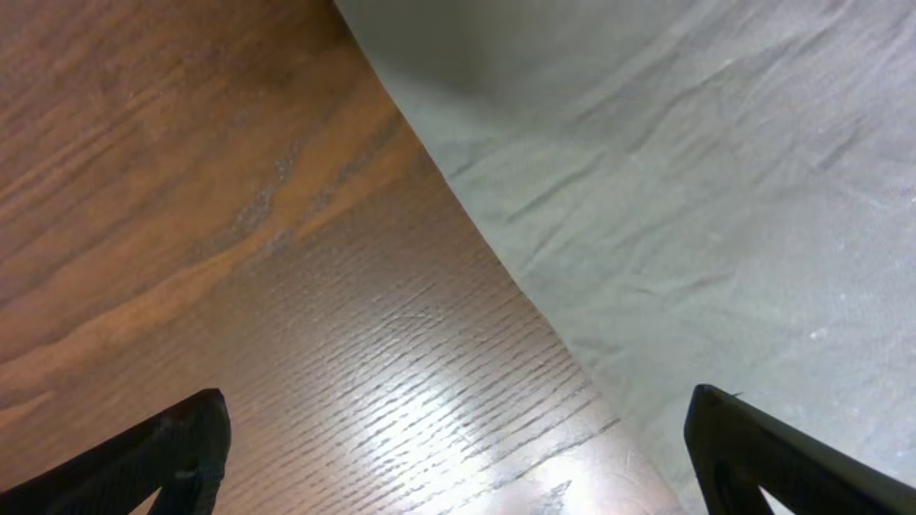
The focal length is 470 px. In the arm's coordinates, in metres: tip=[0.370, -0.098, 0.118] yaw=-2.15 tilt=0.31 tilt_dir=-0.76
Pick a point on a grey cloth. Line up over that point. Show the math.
Grey cloth: pixel (669, 138)
Going straight down, the gripper lands at: (439, 297)
Gap right in the picture ≈ 0.094 m
Gap up in the picture ≈ 0.071 m
Picture right, in the arm's axes = (cos(yaw), sin(yaw)) = (cos(-2.15), sin(-2.15)) = (-0.547, -0.837)
Picture up, in the arm's axes = (-sin(yaw), cos(yaw)) = (0.837, -0.547)
Move = gap right × picture right + gap up × picture up = 0.094 × (-0.547, -0.837) + 0.071 × (0.837, -0.547) = (0.008, -0.118) m
New position = tip + move = (0.370, -0.098) + (0.008, -0.118) = (0.378, -0.216) m
Length of the move = √(0.008² + (-0.118)²) = 0.118 m
Lined up before moving (within 0.02 m)? 0.118 ≥ 0.02, so no
